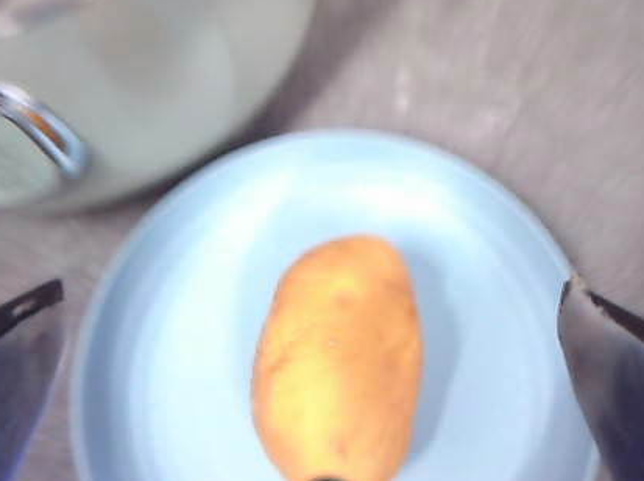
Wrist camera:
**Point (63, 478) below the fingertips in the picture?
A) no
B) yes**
B

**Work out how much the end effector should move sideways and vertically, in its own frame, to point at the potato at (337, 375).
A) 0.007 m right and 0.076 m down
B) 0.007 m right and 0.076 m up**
A

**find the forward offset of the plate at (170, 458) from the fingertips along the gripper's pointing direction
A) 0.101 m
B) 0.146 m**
A

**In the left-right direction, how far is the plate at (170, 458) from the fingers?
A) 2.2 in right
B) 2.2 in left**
B

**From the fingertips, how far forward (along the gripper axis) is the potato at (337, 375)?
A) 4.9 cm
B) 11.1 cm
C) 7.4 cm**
C

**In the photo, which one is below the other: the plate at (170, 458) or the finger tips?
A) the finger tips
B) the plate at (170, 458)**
B

